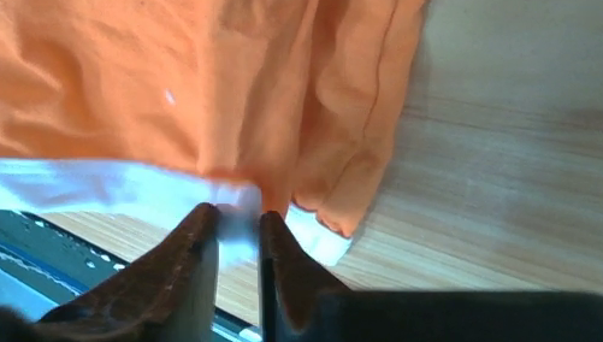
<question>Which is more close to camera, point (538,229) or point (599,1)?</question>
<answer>point (599,1)</answer>
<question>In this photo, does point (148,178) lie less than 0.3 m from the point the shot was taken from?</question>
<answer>yes</answer>
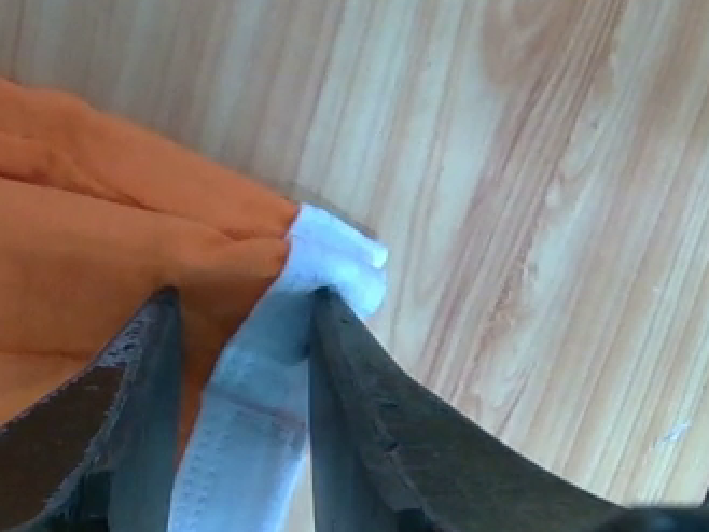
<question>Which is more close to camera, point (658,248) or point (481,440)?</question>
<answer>point (481,440)</answer>
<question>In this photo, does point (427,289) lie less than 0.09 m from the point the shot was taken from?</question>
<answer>no</answer>
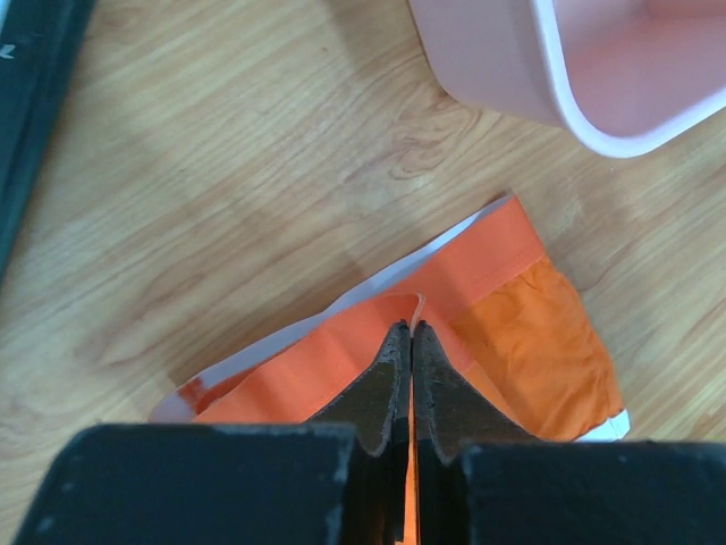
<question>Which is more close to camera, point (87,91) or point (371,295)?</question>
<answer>point (87,91)</answer>
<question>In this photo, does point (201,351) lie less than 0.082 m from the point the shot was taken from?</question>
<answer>no</answer>
